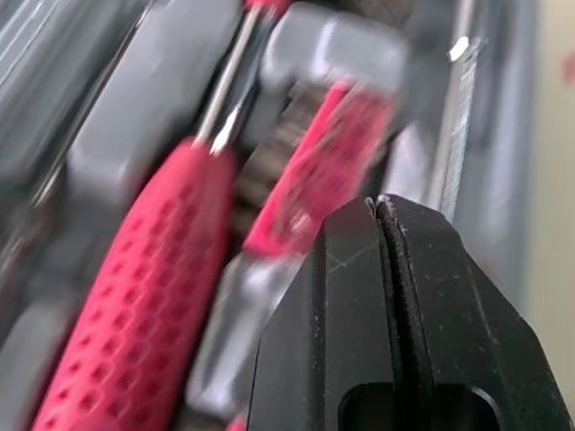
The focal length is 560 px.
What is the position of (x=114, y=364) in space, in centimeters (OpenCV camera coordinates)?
(-2.9, 2.5, 9.8)

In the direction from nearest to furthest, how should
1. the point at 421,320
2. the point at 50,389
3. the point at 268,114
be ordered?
the point at 421,320, the point at 50,389, the point at 268,114

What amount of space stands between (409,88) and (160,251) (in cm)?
7.0

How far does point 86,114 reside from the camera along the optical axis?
0.123 m

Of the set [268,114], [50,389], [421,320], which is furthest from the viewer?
[268,114]

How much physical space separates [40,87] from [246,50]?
46 mm

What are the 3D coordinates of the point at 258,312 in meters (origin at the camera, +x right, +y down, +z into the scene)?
(-0.005, 0.018, 0.107)

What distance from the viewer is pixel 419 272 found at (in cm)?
6.7

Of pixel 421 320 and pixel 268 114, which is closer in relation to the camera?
pixel 421 320

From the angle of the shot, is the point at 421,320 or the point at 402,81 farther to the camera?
the point at 402,81

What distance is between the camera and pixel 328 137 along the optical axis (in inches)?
4.80

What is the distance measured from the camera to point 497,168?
127 mm

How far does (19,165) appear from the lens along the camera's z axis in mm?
113

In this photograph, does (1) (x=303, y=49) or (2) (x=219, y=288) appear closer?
(2) (x=219, y=288)

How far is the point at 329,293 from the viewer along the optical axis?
0.219 ft

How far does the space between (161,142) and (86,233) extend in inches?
0.95

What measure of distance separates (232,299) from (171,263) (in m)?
0.014

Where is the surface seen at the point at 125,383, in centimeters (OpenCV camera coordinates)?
(-2.7, 2.8, 9.8)

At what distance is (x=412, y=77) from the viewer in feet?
0.443

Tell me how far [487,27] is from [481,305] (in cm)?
11.2

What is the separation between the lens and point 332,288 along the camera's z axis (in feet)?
0.222

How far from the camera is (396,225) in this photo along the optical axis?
0.080 metres
